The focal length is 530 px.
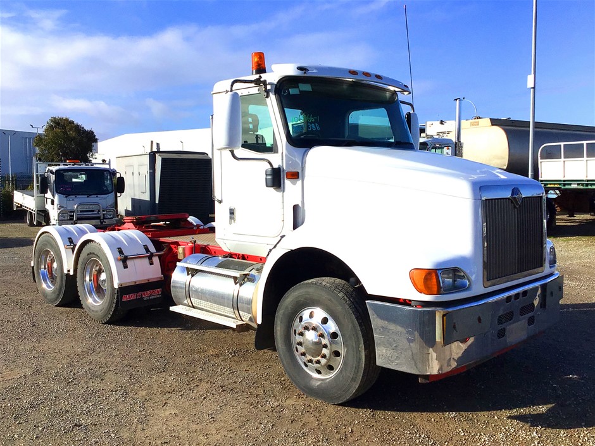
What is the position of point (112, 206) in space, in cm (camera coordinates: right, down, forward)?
(-597, -53, 1730)

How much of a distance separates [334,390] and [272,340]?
937 mm

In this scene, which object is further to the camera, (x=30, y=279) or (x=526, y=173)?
(x=526, y=173)

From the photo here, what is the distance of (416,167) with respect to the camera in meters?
4.20

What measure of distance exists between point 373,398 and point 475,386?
37.5 inches

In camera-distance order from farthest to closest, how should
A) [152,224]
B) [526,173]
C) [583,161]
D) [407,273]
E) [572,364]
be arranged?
[526,173], [583,161], [152,224], [572,364], [407,273]

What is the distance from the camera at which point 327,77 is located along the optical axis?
4.97m

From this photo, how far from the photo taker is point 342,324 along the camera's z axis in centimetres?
405

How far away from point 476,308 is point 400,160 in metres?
1.35

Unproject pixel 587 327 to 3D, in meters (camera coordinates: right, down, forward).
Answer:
(3.45, 1.24, 6.35)

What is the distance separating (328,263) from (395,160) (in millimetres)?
1082

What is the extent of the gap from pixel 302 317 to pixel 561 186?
524 inches

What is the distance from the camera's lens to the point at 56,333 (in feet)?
20.8

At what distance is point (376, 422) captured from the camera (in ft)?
13.0

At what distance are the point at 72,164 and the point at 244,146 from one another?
14.4 m

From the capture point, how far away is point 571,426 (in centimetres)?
386

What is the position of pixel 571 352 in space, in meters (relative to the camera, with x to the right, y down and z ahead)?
(2.81, 1.33, 5.48)

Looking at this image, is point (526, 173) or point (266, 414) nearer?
point (266, 414)

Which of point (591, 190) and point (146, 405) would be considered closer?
point (146, 405)

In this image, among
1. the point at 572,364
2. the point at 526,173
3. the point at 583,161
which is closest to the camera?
the point at 572,364

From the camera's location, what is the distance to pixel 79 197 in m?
17.1

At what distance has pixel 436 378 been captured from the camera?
3.79m

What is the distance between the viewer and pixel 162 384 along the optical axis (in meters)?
4.74
